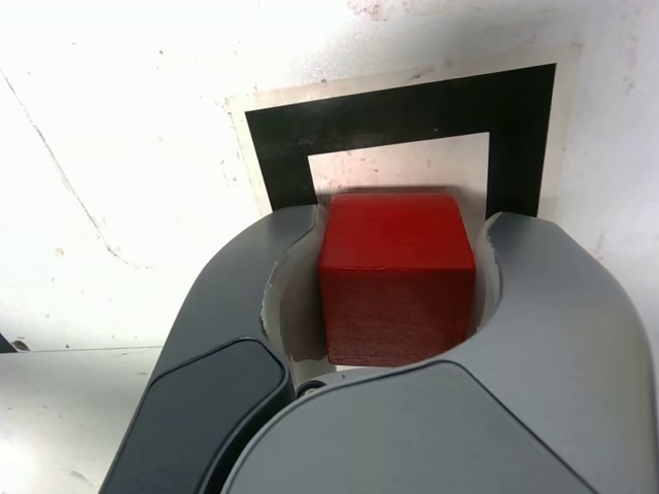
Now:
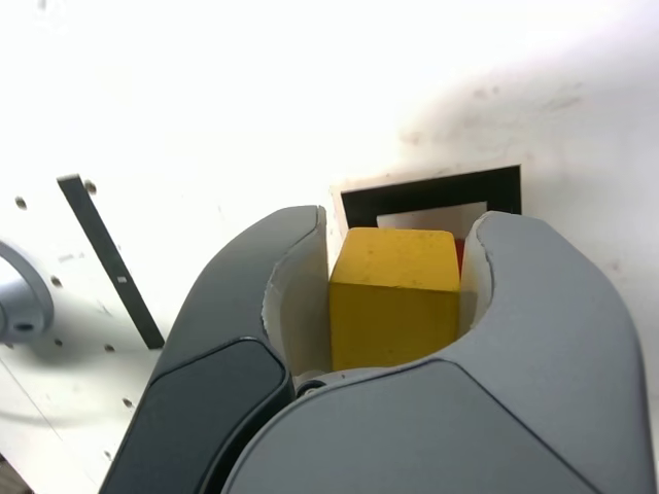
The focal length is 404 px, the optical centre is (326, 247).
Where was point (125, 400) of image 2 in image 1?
out of view
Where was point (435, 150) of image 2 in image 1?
[409, 32]
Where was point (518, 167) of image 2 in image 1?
[552, 67]
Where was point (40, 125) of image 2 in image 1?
out of view
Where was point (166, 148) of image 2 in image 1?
out of view
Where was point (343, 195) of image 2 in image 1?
[249, 114]
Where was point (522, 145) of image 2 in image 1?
[564, 23]
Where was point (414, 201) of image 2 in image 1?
[372, 127]
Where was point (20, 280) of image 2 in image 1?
out of view
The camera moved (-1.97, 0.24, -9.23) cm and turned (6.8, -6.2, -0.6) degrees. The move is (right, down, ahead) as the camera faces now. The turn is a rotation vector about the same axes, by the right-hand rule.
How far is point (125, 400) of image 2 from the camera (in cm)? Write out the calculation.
Same point in image 1: out of view, so can't triangulate
Depth by eye ≈ 37.3 cm
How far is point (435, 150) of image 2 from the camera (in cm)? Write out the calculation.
Same point in image 1: (409, 32)
Lens distortion: small
With the camera's turn undone = (409, 32) rotated by (-6.8, 6.2, 0.6) degrees = (452, 86)
Disparity in y = 86 - 150 = -64 px
Pixels from centre = 86 - 247 = -161 px
Depth = (focal length · move down - pixels from centre · move ahead) / disparity = (404 · 0.24 - (-161) · (-9.23)) / (-64) = (96.96 - 1486.03) / (-64) = -1389.07 / (-64) = 21.7 cm
